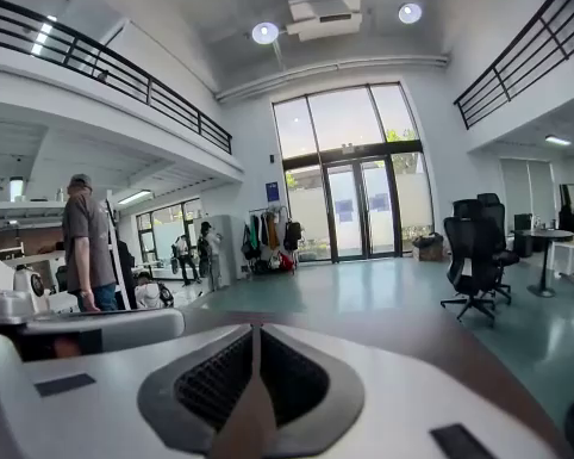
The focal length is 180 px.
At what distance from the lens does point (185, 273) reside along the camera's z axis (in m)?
4.069

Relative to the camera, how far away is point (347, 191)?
420.8cm

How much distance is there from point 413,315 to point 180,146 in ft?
9.938

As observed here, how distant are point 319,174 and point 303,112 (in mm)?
1696

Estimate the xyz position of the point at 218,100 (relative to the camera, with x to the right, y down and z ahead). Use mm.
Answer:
(-1664, -3416, 3891)

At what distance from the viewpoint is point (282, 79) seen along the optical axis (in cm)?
363.6

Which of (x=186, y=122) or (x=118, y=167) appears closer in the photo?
(x=118, y=167)

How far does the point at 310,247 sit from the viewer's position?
443.0 centimetres

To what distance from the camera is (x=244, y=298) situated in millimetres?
2883

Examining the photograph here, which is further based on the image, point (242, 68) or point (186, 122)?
point (242, 68)

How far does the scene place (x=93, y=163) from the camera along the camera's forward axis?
1793 mm

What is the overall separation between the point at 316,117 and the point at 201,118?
9.000 feet

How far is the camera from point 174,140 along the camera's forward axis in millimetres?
2091

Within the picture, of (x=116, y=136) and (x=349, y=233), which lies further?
(x=349, y=233)

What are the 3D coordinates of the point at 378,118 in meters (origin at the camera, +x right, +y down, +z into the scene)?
(2.310, -2.682, 3.907)

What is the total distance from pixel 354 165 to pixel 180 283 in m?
5.444

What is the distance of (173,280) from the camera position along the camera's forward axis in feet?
15.006

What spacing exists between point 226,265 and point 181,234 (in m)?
2.084

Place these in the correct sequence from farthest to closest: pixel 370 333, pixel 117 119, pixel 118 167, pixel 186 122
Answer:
pixel 186 122 → pixel 118 167 → pixel 117 119 → pixel 370 333

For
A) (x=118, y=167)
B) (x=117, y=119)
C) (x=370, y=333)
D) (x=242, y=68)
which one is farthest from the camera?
(x=242, y=68)

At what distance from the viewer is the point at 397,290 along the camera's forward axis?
248.1cm

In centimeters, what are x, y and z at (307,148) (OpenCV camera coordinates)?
(54.9, -197.7, 423.6)

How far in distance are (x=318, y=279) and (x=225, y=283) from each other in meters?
2.047
